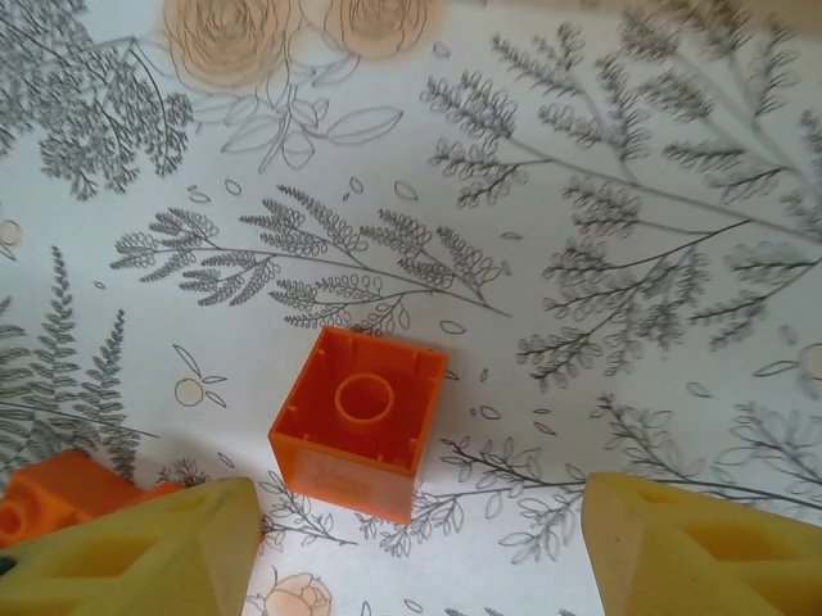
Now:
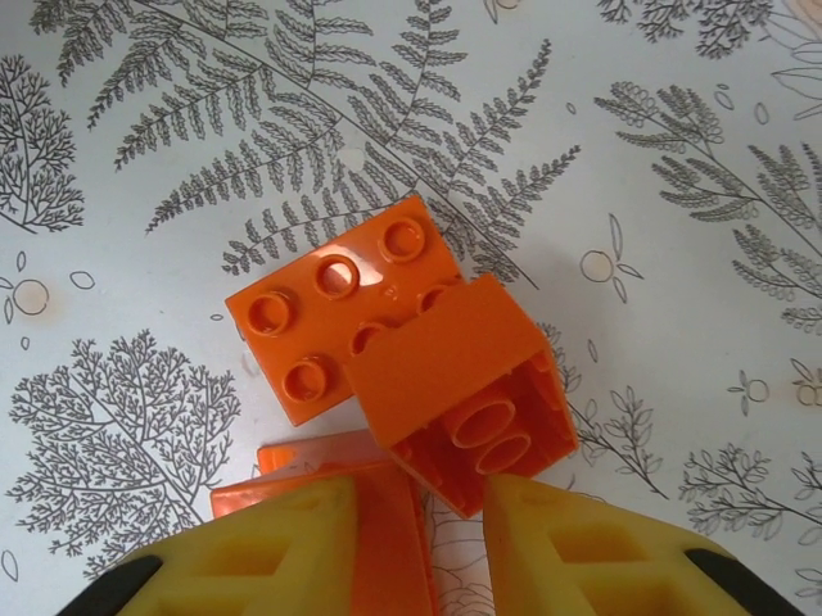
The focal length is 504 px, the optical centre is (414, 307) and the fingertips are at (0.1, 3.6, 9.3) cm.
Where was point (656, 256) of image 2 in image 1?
[227, 354]
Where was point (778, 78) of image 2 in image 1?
[228, 150]
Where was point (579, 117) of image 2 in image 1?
[109, 287]
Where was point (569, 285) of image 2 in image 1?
[178, 420]
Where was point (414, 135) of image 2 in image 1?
[12, 380]
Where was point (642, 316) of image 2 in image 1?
[244, 409]
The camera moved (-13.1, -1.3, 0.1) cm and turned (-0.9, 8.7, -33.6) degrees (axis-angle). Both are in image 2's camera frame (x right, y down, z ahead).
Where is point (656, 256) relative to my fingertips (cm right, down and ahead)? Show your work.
In image 1: (227, 354)
Lens distortion: small
Corrected for the turn = (227, 354) rotated by (0.9, -8.7, 33.6) degrees = (146, 207)
Parallax in x = 146 − 656 = -510 px
Pixels from centre = 146 − 414 = -268 px
Depth = (focal length × move right − pixels from centre × move ahead) / parallax = (504 × (-13.1) − (-268) × 0.1) / (-510) = (-6602.4 − (-26.8)) / (-510) = -6575.6 / (-510) = 12.9 cm
Right of the camera = (x − centre x) × depth / focal length = (656 − 414) × 12.9 / 504 = 6.2 cm
Down from the camera = (y − centre y) × depth / focal length = (256 − 307) × 12.9 / 504 = -1.3 cm
From the fingertips = (right, down, depth) − fingertips = (6.2, -1.3, 12.9) − (0.1, 3.6, 9.3) = (6.1, -4.9, 3.6) cm
Between the fingers? no
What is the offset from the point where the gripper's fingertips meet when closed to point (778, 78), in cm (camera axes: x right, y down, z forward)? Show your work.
In image 1: (228, 150)
Lens distortion: small
Corrected for the turn = (228, 150) rotated by (0.9, -8.7, 33.6) degrees = (270, 29)
Parallax in x = 270 − 778 = -508 px
Pixels from centre = 270 − 414 = -144 px
Depth = (focal length × move right − pixels from centre × move ahead) / parallax = (504 × (-13.1) − (-144) × 0.1) / (-508) = (-6602.4 − (-14.4)) / (-508) = -6588 / (-508) = 13.0 cm
Right of the camera ≈ 9.6 cm
Down from the camera ≈ -6.0 cm
From the fingertips = (right, down, depth) − fingertips = (9.6, -6.0, 13.0) − (0.1, 3.6, 9.3) = (9.5, -9.6, 3.7) cm
Between the fingers? no
